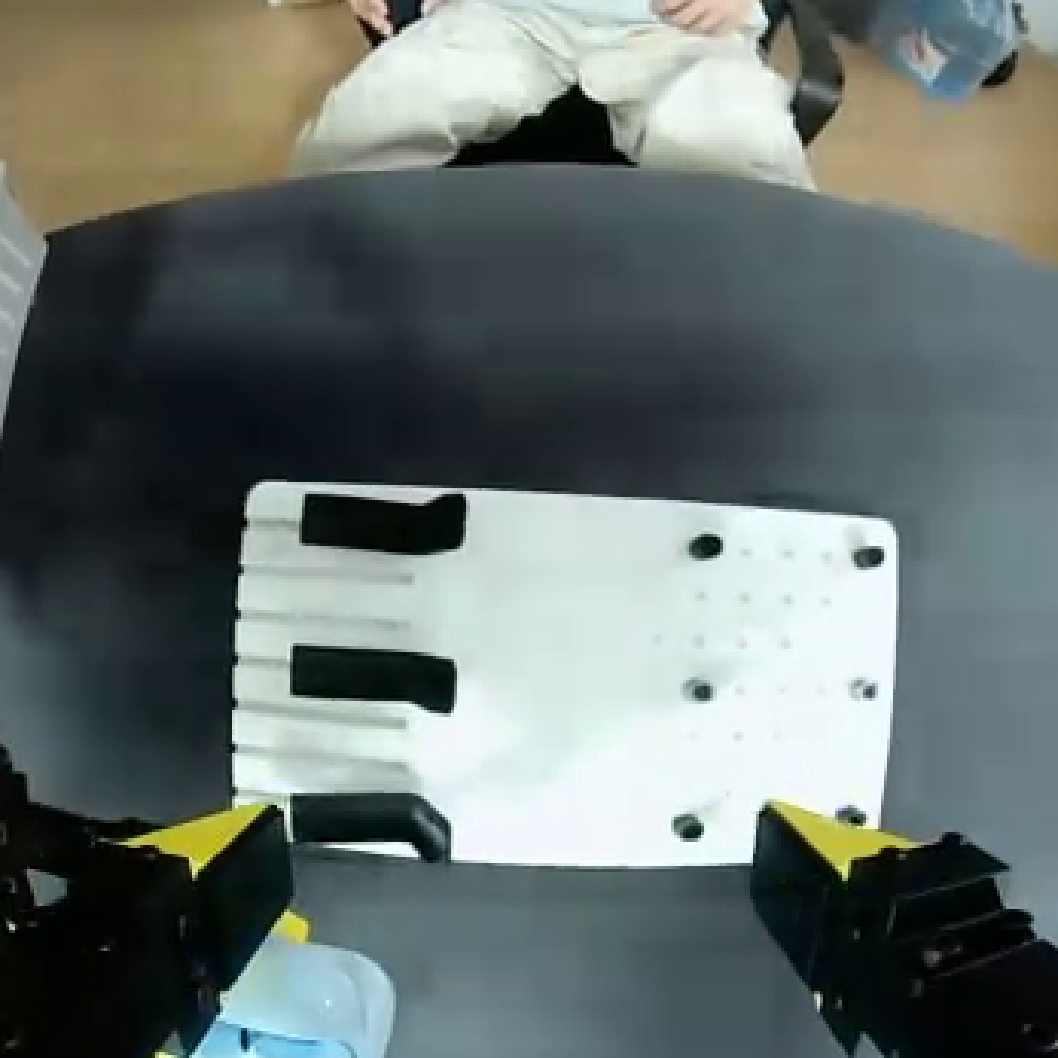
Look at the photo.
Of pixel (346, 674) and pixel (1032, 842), pixel (346, 674) is higher.
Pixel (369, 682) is 0.029 m above the tabletop.
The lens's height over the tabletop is 0.273 m.
